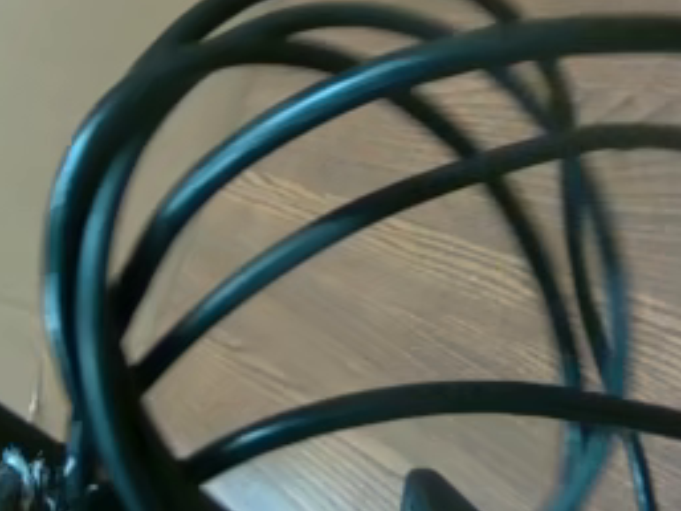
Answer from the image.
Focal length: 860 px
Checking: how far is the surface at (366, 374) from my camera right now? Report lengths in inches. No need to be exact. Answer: roughly 27 inches
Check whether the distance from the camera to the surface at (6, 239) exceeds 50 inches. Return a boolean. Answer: false
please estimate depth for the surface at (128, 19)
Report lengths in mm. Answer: roughly 900 millimeters
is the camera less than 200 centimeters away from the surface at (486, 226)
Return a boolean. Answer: true
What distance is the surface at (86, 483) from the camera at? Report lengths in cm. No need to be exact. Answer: roughly 13 centimeters
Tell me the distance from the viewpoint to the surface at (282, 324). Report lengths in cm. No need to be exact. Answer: roughly 79 centimeters
